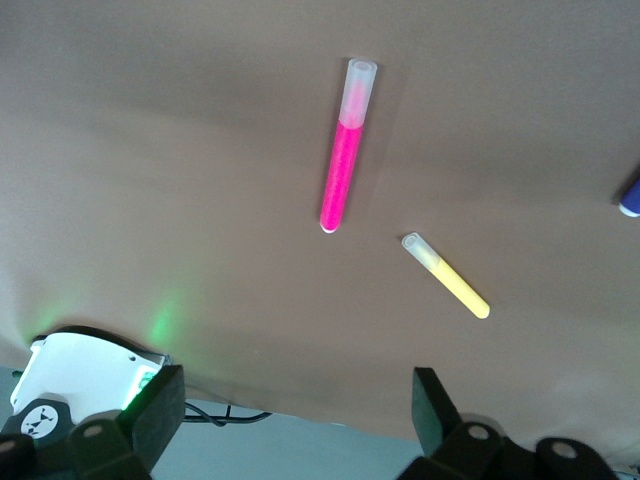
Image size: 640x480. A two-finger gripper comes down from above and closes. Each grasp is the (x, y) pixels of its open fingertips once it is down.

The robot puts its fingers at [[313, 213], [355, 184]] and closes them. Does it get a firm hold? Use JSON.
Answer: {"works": false, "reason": "slips"}

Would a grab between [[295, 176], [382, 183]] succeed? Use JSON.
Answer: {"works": true}

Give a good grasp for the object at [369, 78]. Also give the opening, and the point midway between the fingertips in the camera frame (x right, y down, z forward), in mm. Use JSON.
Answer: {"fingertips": [[315, 153], [370, 163]], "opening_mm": 38, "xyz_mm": [13, -57, 259]}

